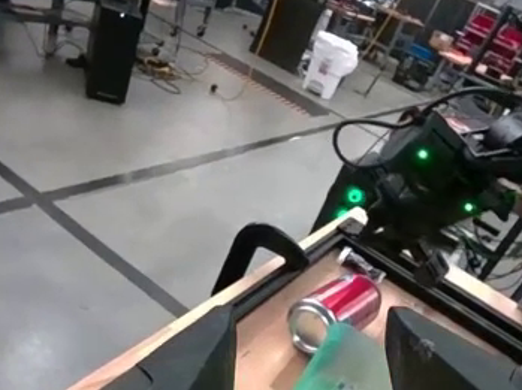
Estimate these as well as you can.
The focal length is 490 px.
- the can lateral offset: right 6.7 centimetres
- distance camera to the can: 52.3 centimetres
